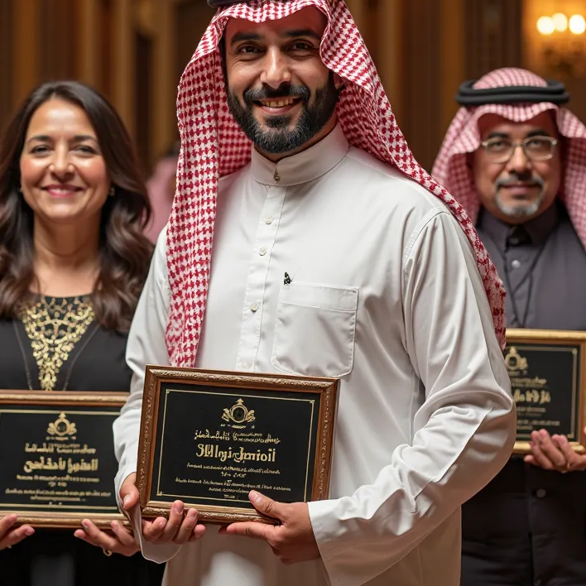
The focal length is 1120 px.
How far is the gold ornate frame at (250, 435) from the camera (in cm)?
192.8
